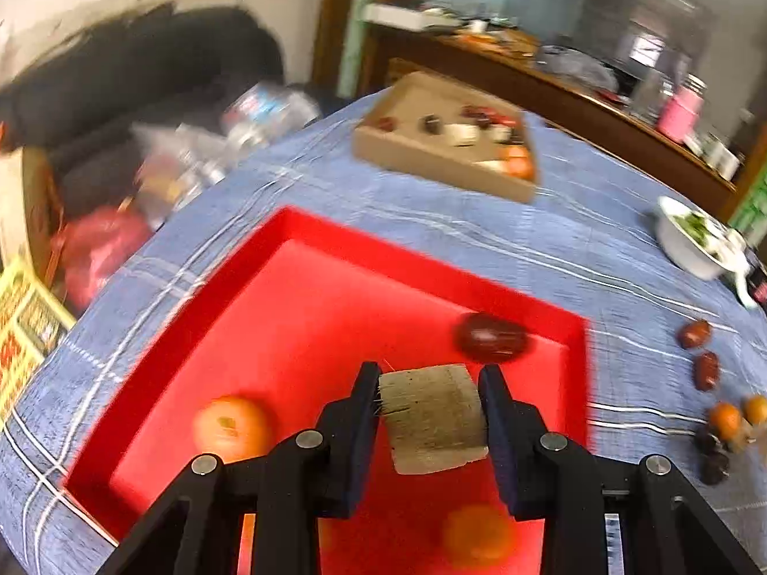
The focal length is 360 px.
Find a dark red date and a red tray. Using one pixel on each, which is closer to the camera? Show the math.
Dark red date: pixel (490, 338), depth ~ 20.9 cm
Red tray: pixel (295, 227), depth ~ 24.3 cm
Depths: 20.9 < 24.3
Closer: dark red date
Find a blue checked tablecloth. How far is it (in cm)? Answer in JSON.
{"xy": [550, 251], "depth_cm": 33.2}
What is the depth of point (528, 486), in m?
0.066
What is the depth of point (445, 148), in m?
0.424
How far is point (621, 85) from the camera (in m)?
0.862
